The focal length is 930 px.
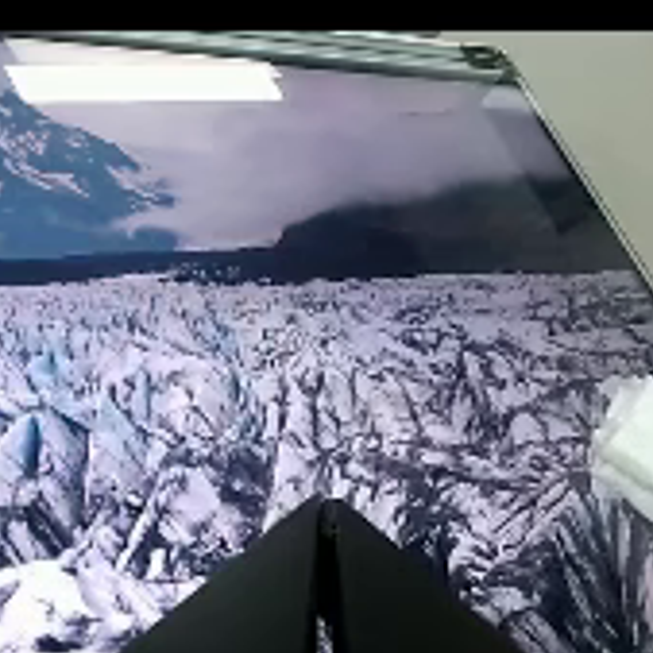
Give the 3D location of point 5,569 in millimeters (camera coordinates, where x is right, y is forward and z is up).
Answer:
(-218, 619, -166)

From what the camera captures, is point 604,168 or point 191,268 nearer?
point 191,268

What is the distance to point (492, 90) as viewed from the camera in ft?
4.36

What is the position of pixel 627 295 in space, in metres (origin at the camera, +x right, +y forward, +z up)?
(0.386, 1.198, 0.039)

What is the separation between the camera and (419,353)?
3.108 ft

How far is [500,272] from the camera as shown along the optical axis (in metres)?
1.09

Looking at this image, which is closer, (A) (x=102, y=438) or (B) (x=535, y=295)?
(A) (x=102, y=438)

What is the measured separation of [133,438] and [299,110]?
50.5 cm

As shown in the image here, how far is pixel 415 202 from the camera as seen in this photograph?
3.570 ft

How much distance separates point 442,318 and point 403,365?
9.7 centimetres

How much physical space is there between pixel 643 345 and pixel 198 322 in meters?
0.60

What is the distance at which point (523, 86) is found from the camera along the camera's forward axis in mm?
1368

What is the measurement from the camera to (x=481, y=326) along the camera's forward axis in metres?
1.02

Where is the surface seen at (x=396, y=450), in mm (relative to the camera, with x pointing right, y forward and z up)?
(65, 858, -115)

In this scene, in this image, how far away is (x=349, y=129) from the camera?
110.7cm

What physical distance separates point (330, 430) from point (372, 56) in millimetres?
584

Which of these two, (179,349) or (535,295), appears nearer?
(179,349)

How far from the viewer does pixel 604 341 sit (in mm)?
1116

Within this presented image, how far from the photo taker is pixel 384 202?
106.1 centimetres

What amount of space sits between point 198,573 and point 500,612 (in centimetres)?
28.3

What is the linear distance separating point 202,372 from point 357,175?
368 mm
